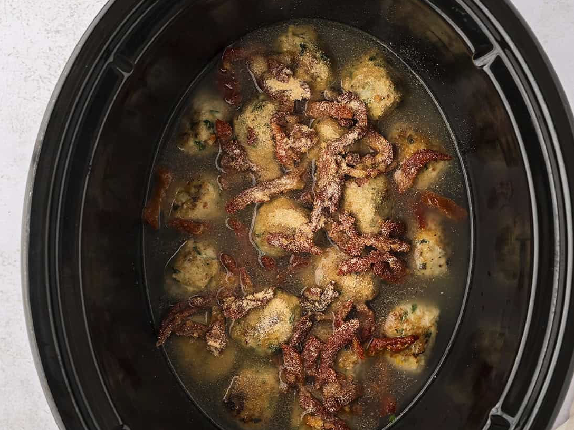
Q1. how wide the sun-dried tomato strip near (267, 190) is? [centimetres]
A1. 1.0

Q2. Estimate the actual length of the sun-dried tomato strip near (267, 190). [centimetres]
A2. 4.9

